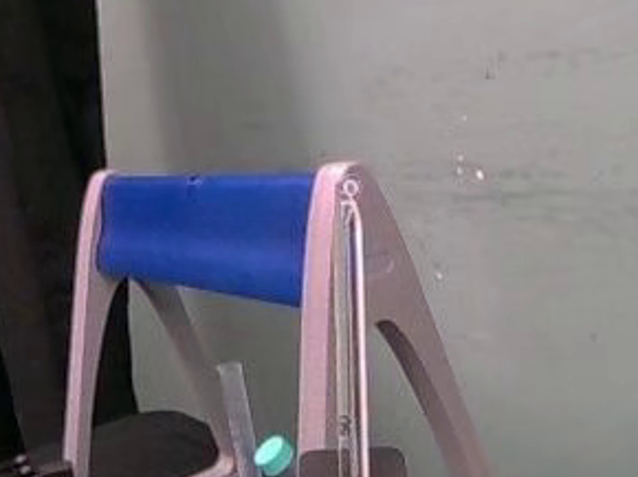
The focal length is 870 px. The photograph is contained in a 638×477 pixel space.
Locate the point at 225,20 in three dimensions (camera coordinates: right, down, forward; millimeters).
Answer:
(-128, -298, 1161)

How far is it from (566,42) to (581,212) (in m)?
0.15

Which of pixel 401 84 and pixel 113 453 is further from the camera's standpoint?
pixel 401 84

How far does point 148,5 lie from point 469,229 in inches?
27.34

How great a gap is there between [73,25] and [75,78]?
0.256ft

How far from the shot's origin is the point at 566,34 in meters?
0.74

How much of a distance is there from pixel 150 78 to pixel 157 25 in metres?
0.09

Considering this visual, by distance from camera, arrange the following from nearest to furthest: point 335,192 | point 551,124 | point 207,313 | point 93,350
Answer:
point 335,192, point 93,350, point 551,124, point 207,313

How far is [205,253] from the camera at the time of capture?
52.1 centimetres

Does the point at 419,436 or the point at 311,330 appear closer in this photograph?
the point at 311,330

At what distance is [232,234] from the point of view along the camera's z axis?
1.626 ft

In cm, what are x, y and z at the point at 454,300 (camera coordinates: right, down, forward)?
(14.5, 6.5, 94.4)

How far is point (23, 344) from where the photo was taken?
39.35 inches

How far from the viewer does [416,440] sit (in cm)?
105.7

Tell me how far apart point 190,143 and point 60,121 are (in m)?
0.32

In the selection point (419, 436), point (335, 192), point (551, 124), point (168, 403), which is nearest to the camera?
point (335, 192)

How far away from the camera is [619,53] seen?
71.0 cm

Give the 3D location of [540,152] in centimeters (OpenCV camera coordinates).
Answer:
(20.3, -8.0, 80.0)

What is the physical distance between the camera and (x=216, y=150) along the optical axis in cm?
126.1

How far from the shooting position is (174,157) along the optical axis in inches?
54.13

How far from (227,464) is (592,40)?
1.533 ft

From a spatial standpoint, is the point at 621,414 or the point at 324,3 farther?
the point at 324,3

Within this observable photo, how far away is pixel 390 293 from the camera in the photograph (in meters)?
0.44
